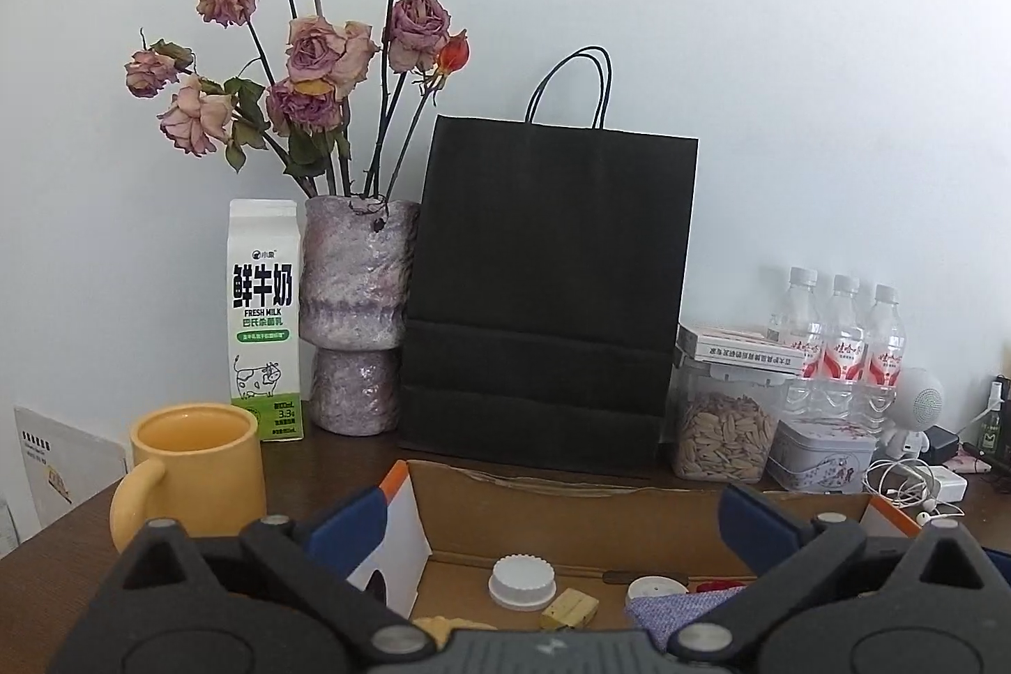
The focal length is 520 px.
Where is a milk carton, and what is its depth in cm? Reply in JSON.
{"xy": [263, 238], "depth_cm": 41.7}
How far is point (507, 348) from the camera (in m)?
0.484
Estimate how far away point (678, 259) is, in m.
0.457
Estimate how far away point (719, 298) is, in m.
0.582
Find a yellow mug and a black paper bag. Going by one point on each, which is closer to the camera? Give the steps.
Yellow mug: at (198, 455), depth ≈ 25.3 cm
Black paper bag: at (554, 234), depth ≈ 46.7 cm
Compare the depths: 25.3 < 46.7
Answer: yellow mug
